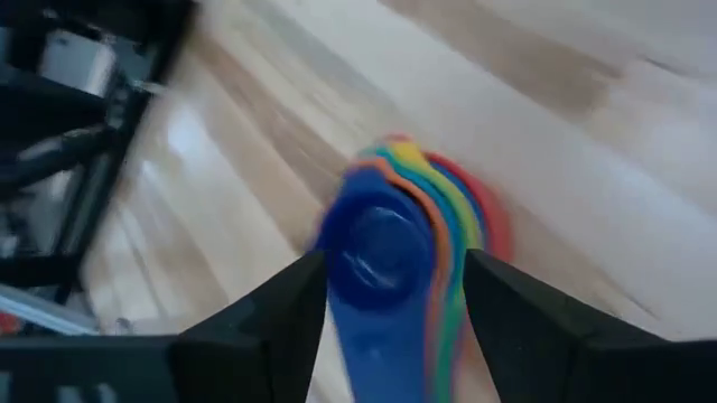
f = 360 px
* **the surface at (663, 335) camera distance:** 15cm.
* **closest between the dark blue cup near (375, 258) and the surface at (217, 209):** The dark blue cup near (375, 258).
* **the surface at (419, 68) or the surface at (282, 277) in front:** The surface at (282, 277).
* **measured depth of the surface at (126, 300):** 43cm.
